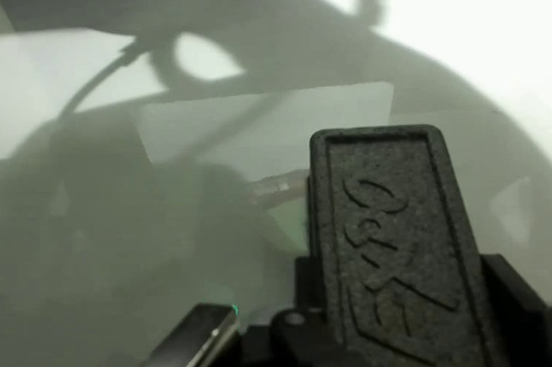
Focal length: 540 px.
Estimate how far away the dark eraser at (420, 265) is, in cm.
16.0
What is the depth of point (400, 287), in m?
0.151
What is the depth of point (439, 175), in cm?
17.6
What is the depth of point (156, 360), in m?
0.105
